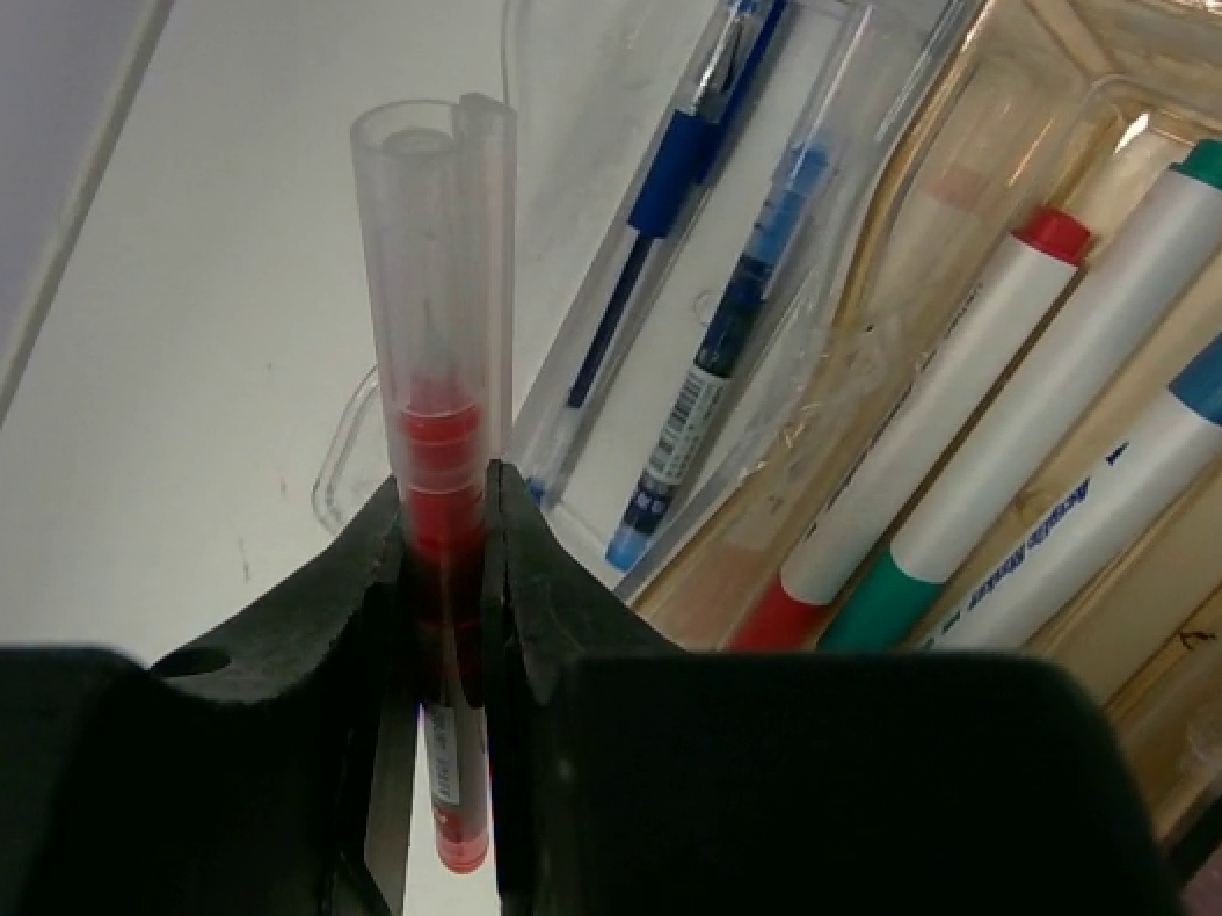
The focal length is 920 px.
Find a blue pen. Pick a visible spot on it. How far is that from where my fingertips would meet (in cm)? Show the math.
Where the fingertips would meet: at (457, 489), depth ~ 14.9 cm
Blue pen: at (729, 330), depth ~ 20.7 cm
Ahead = object depth - fingertip depth = 20.7 - 14.9 = 5.8 cm
Right of the fingertips ~ 5.9 cm
Down from the fingertips ~ -2.8 cm
Distance = sqrt(ahead**2 + right**2 + down**2) = sqrt(5.8**2 + 5.9**2 + (-2.8)**2) = 8.7 cm
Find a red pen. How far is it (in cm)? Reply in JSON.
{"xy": [434, 300], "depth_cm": 9.0}
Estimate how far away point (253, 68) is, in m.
0.351
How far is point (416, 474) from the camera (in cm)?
10.3
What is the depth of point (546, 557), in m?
0.103
